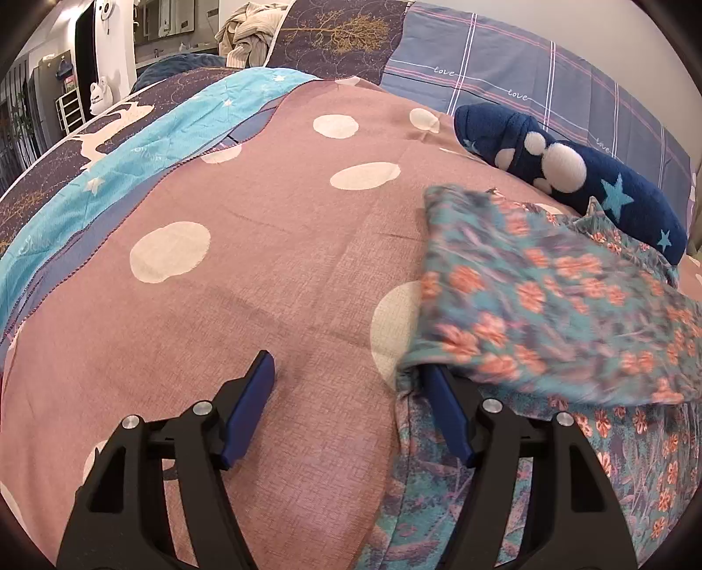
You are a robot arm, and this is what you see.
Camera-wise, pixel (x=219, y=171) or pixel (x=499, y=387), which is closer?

Pixel (x=499, y=387).

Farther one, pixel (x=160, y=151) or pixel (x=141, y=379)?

Pixel (x=160, y=151).

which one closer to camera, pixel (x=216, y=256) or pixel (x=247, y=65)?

Pixel (x=216, y=256).

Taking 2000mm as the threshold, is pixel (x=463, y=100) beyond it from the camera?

No.

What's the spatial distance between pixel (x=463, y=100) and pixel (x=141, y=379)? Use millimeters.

907mm.

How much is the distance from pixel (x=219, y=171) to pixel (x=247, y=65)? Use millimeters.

900mm.

